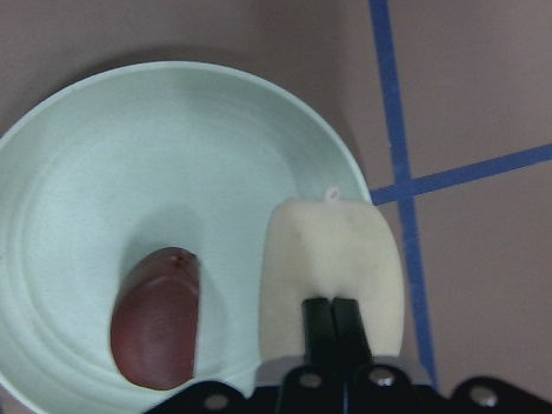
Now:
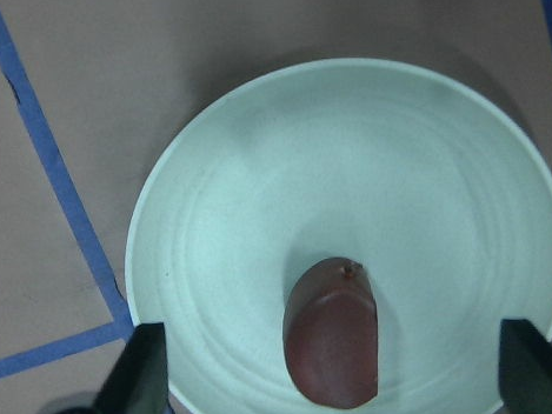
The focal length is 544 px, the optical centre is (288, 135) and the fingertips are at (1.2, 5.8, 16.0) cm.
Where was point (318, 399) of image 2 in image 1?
[137, 380]
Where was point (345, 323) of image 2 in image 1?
[169, 306]
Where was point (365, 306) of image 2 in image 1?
[190, 291]
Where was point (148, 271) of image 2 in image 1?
out of view
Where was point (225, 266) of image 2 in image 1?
[62, 252]
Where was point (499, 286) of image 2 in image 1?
[320, 279]
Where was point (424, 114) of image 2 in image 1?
[262, 120]
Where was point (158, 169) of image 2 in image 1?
out of view
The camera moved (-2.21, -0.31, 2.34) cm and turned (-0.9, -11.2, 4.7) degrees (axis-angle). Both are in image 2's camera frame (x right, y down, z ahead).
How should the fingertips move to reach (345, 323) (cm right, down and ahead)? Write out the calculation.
Match in image 1: (169, 306)
Lens distortion: small
With the camera's turn undone = (169, 306) rotated by (0.9, 11.2, -4.7) degrees = (291, 298)
Shift in x = 291 − 345 = -54 px
Pixels from centre = 291 − 288 = 3 px
Depth = (focal length × move right − pixels from centre × move ahead) / shift = (544 × (-2.21) − 3 × 2.34) / (-54) = (-1202.24 − 7.02) / (-54) = -1209.26 / (-54) = 22.4 cm
Right of the camera = (x − centre x) × depth / focal length = (345 − 288) × 22.4 / 544 = 2.3 cm
Down from the camera = (y − centre y) × depth / focal length = (323 − 135) × 22.4 / 544 = 7.7 cm
From the fingertips = (right, down, depth) − fingertips = (2.3, 7.7, 22.4) − (1.2, 5.8, 16.0) = (1.1, 1.9, 6.4) cm
Between the fingers? no
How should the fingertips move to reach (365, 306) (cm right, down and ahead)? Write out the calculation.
Match in image 1: (190, 291)
Lens distortion: small
With the camera's turn undone = (190, 291) rotated by (0.9, 11.2, -4.7) degrees = (310, 283)
Shift in x = 310 − 365 = -55 px
Pixels from centre = 310 − 288 = 22 px
Depth = (focal length × move right − pixels from centre × move ahead) / shift = (544 × (-2.21) − 22 × 2.34) / (-55) = (-1202.24 − 51.48) / (-55) = -1253.72 / (-55) = 22.8 cm
Right of the camera = (x − centre x) × depth / focal length = (365 − 288) × 22.8 / 544 = 3.2 cm
Down from the camera = (y − centre y) × depth / focal length = (306 − 135) × 22.8 / 544 = 7.2 cm
From the fingertips = (right, down, depth) − fingertips = (3.2, 7.2, 22.8) − (1.2, 5.8, 16.0) = (2.0, 1.4, 6.8) cm
Between the fingers? no
